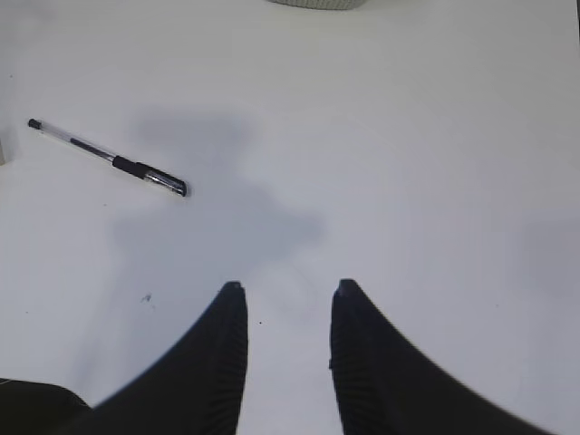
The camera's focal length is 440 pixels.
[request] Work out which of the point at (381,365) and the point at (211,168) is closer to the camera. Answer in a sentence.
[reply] Comparing the point at (381,365) with the point at (211,168), the nearer to the camera is the point at (381,365).
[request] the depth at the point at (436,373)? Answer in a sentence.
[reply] Looking through the camera, the point at (436,373) is about 0.076 m away.
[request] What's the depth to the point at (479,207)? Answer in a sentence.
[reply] The camera sees the point at (479,207) at a depth of 0.407 m.
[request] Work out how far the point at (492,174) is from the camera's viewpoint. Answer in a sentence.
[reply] The z-distance from the camera to the point at (492,174) is 0.417 m.
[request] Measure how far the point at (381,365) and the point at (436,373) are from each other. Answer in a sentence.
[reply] Between the point at (381,365) and the point at (436,373), the distance is 0.009 m.
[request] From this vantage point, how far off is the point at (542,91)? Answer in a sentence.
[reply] The point at (542,91) sits 0.445 m from the camera.
